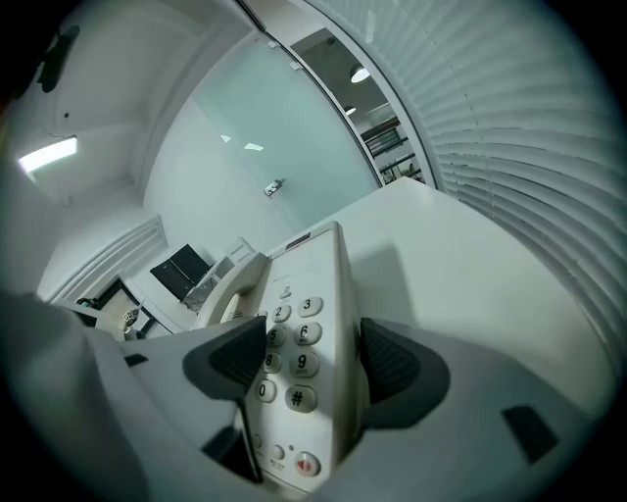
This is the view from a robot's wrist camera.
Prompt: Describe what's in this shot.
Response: A fisheye wrist-camera view of an office, with grey and black gripper jaws around a white push-button device on a white surface, a frosted glass door behind and window blinds to the right.

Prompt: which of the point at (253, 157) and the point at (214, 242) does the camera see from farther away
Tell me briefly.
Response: The point at (214, 242).

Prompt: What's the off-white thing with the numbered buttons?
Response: It's a corded-style desk telephone with a handset on its left side.

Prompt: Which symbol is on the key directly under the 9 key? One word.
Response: Hash

